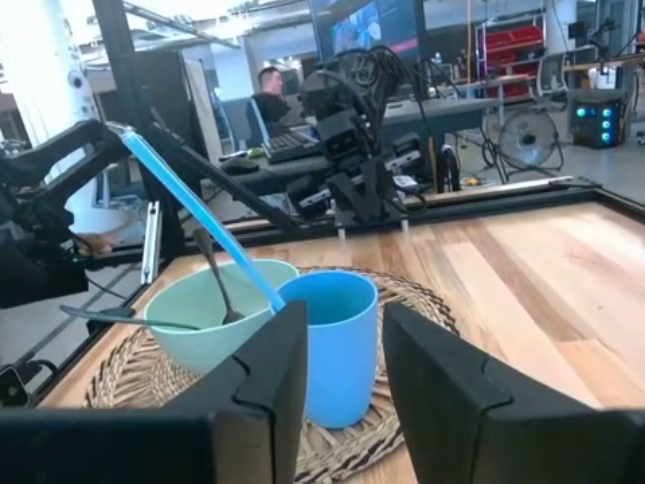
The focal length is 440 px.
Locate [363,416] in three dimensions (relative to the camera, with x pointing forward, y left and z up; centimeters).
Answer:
(32.8, -3.1, -13.1)

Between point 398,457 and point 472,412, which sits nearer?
point 472,412

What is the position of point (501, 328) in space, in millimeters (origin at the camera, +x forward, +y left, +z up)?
(417, -169, -82)

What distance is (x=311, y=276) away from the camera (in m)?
0.341

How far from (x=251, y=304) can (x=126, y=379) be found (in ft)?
0.474

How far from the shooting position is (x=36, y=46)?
3.410 metres

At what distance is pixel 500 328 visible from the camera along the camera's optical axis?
41.8cm

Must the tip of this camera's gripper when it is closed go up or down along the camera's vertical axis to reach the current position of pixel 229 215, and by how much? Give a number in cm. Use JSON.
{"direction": "up", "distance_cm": 7.5}

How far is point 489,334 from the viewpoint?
41.3 cm

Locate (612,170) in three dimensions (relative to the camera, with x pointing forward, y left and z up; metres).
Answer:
(3.640, -2.373, 0.590)

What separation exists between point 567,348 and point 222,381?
0.389 meters

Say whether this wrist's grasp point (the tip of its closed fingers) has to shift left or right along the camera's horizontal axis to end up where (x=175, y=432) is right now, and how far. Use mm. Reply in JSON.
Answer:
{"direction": "left", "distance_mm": 18}

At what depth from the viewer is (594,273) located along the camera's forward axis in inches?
19.45

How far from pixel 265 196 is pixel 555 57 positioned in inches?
185.56

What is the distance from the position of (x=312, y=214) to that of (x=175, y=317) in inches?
10.37

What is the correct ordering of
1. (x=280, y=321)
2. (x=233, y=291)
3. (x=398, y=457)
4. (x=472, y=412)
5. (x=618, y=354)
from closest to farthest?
(x=472, y=412) → (x=280, y=321) → (x=398, y=457) → (x=618, y=354) → (x=233, y=291)

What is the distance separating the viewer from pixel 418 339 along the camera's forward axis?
8.3cm

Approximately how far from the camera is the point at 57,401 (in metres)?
0.406

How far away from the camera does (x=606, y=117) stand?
13.545 feet

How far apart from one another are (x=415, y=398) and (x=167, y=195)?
2.536 ft

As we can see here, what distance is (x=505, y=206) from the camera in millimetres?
739

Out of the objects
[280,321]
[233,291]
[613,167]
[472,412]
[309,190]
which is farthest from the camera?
[613,167]

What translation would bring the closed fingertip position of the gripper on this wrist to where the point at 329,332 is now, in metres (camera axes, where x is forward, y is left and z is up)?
(0.167, 0.002, -0.038)

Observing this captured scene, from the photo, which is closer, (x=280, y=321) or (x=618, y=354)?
(x=280, y=321)

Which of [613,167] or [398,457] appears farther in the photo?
[613,167]

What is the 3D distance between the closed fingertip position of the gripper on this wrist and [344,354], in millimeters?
186

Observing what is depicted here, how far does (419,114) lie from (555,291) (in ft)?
2.554
